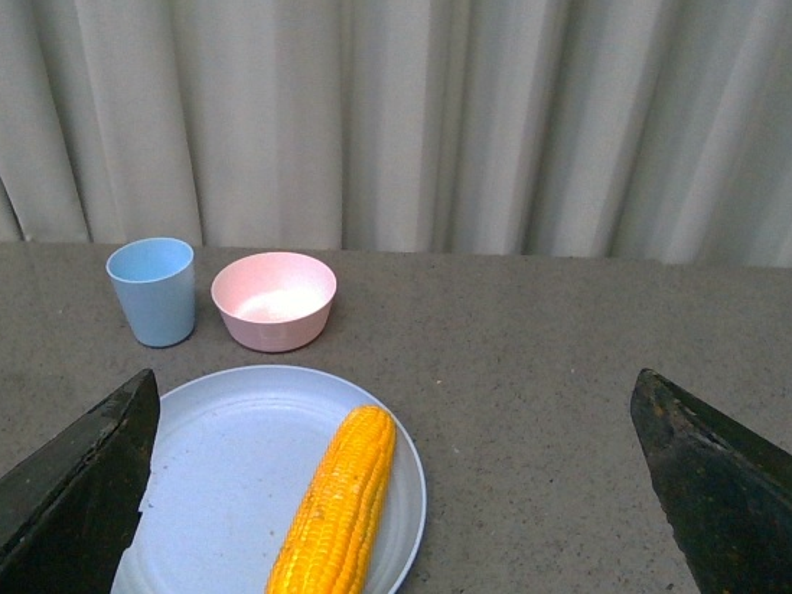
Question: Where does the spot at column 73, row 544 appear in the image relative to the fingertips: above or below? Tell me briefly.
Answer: In the image, the spot at column 73, row 544 is below the fingertips.

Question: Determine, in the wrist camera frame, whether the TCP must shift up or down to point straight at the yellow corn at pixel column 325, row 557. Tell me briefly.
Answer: Down, as the camera sees it.

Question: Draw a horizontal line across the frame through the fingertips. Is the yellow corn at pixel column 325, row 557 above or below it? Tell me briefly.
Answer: The yellow corn at pixel column 325, row 557 appears below the fingertips in the frame.

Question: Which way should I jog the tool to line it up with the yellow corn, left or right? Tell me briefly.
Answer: I'm going with left.

